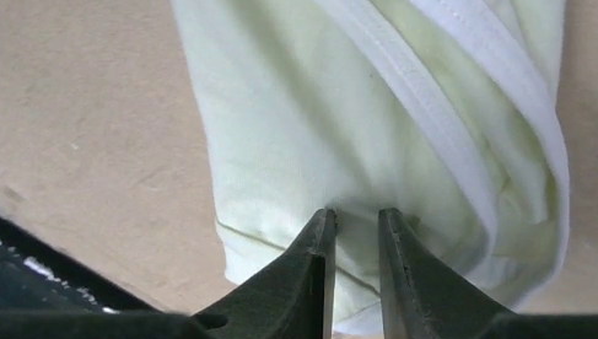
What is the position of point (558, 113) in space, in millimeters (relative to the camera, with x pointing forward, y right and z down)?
(114, 58, -13)

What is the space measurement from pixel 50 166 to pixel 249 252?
0.269 ft

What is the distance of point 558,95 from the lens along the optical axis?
112 millimetres

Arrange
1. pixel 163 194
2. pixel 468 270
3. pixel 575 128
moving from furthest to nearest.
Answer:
pixel 163 194 → pixel 468 270 → pixel 575 128

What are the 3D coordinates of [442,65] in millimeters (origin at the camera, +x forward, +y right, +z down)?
(117, 32, -23)

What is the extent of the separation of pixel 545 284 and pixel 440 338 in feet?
0.284

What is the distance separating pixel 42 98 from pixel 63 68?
0.059ft

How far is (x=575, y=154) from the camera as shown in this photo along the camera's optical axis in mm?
117

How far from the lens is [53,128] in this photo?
7.41 inches

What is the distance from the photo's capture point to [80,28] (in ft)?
0.519

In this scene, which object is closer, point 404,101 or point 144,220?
point 404,101

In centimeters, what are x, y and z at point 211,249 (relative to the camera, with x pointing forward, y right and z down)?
(19.1, -3.0, 2.8)

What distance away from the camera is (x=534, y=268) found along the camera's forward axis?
0.132 metres

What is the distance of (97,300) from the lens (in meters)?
0.235

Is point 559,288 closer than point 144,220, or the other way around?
point 559,288

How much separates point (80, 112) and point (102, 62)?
0.024 meters

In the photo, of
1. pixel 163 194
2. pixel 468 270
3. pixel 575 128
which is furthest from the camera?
pixel 163 194

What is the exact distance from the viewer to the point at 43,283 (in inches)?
9.57

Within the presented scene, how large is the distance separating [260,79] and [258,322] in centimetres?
7.7

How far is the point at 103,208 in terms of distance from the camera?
20.2cm

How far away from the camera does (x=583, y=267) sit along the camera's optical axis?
0.435ft

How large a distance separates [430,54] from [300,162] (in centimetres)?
4.7
